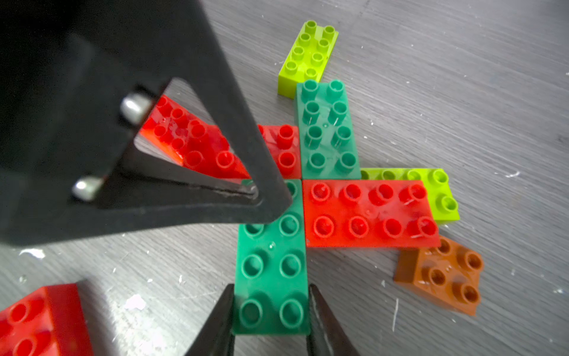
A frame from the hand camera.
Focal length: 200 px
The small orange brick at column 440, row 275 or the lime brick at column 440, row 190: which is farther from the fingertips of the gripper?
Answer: the lime brick
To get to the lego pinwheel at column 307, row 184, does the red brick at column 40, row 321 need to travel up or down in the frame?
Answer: up
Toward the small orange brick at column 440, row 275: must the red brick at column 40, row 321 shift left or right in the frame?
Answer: right
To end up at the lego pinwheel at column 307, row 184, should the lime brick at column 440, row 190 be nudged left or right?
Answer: left
